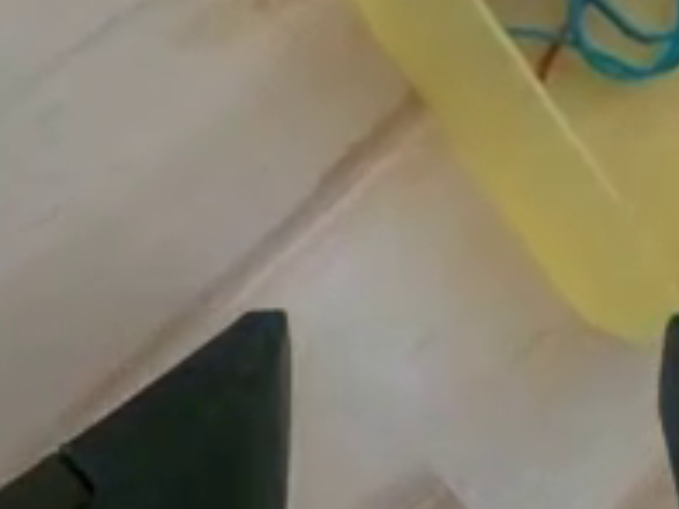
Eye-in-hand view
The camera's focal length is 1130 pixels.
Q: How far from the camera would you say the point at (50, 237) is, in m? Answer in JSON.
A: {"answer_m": 0.236}
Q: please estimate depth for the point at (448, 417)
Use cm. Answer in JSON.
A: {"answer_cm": 25.4}
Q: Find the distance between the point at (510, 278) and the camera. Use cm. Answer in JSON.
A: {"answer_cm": 25.9}
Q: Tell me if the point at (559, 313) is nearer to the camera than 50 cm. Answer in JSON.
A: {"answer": true}
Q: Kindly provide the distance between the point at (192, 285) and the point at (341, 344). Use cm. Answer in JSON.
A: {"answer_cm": 3.5}
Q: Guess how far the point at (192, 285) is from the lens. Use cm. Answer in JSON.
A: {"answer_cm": 24.2}
